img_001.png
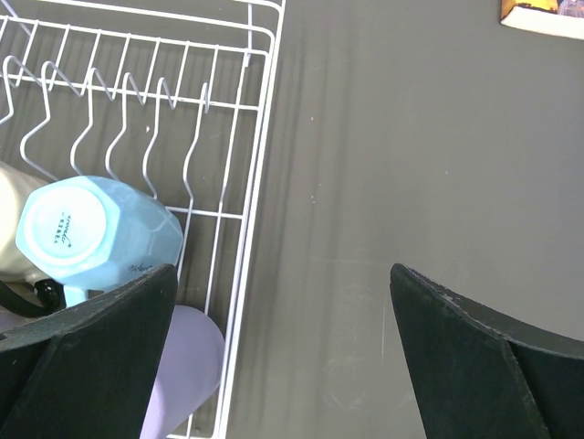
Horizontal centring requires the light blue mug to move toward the right.
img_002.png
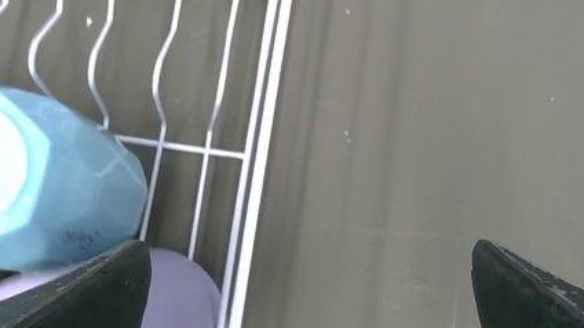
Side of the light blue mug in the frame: left.
